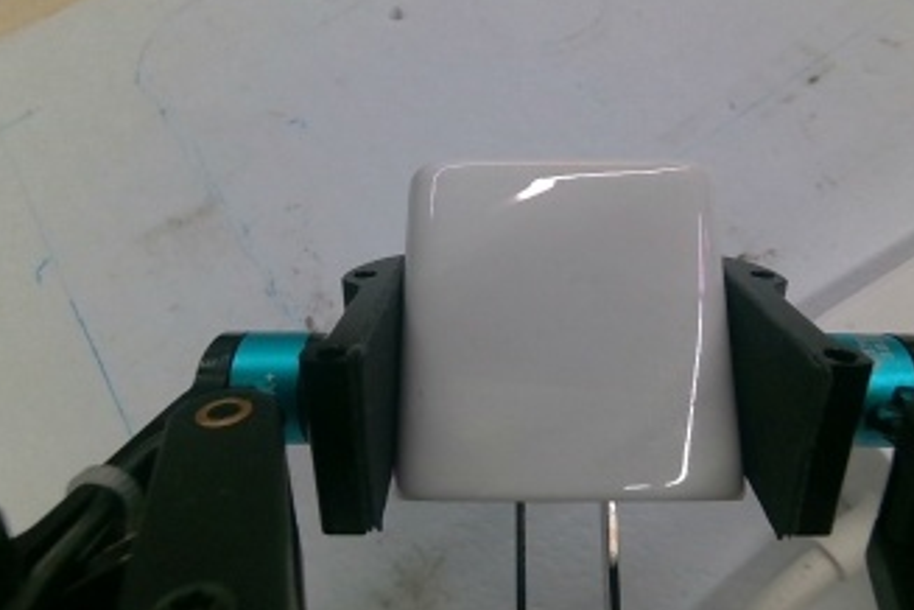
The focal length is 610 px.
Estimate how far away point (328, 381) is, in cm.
6.4
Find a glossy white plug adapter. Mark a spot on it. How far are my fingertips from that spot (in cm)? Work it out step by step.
Where the fingertips would meet: at (555, 336), depth ≈ 11.4 cm
Glossy white plug adapter: at (566, 401), depth ≈ 7.4 cm
Ahead = object depth − fingertip depth = 7.4 − 11.4 = -4.0 cm
Right of the fingertips ≈ -0.2 cm
Down from the fingertips ≈ 0.5 cm
Straight-line distance = √(ahead² + right² + down²) = √((-4.0)² + (-0.2)² + 0.5²) = 4.0 cm
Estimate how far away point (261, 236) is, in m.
0.19
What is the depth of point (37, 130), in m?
0.22
